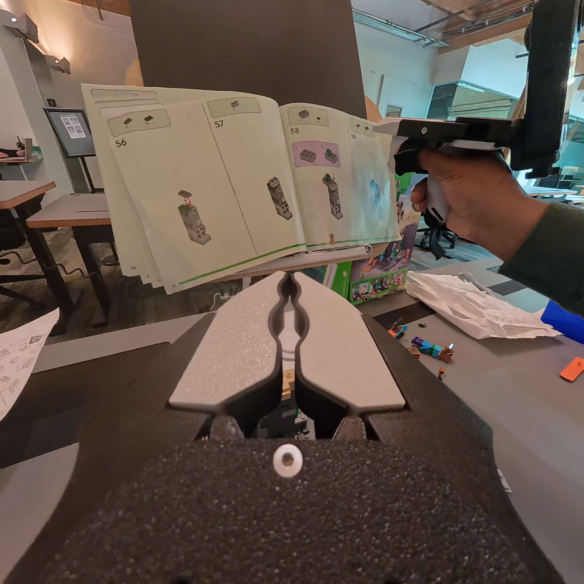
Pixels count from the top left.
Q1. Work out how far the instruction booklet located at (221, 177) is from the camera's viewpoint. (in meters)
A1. 0.249 meters

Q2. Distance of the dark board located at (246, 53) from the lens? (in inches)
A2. 10.8 inches

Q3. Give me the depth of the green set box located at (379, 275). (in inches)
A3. 21.5 inches

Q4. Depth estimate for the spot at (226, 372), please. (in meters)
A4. 0.071 meters

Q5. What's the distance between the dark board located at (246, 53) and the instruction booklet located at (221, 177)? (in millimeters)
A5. 154 millimeters

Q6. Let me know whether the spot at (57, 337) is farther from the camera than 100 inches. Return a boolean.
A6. False

